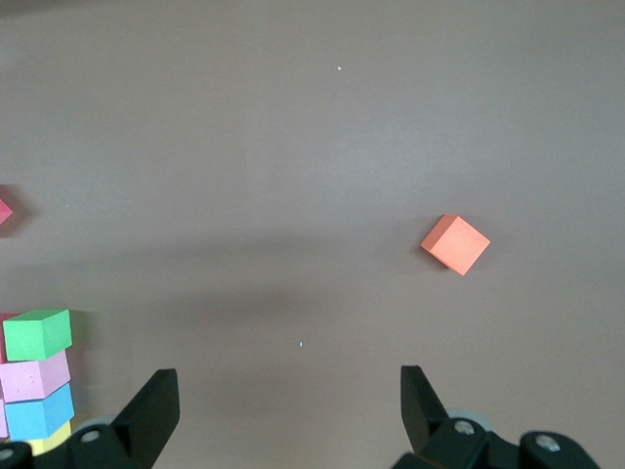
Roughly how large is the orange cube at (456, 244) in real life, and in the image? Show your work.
Real span ≈ 7.7 cm
Opposite edges: (434, 226), (476, 260)
Span in the image = sqrt((476 - 434)^2 + (260 - 226)^2) = 54 px
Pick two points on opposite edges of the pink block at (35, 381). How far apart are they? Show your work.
Real span ≈ 5.8 cm
Opposite edges: (31, 361), (39, 398)
Span in the image = sqrt((39 - 31)^2 + (398 - 361)^2) = 38 px
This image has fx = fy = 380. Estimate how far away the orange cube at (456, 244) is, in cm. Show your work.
Depth = focal length * real span / span in the image = 380 * 7.7 / 54 = 54.2 cm
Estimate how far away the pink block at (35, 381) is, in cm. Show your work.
Depth = focal length * real span / span in the image = 380 * 5.8 / 38 = 58.0 cm
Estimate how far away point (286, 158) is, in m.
0.579
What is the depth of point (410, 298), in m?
0.595
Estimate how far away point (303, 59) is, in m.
0.563
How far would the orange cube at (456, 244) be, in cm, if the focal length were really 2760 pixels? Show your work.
Depth = focal length * real span / span in the image = 2760 * 7.7 / 54 = 393.6 cm
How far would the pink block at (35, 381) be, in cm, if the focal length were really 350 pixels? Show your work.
Depth = focal length * real span / span in the image = 350 * 5.8 / 38 = 53.4 cm
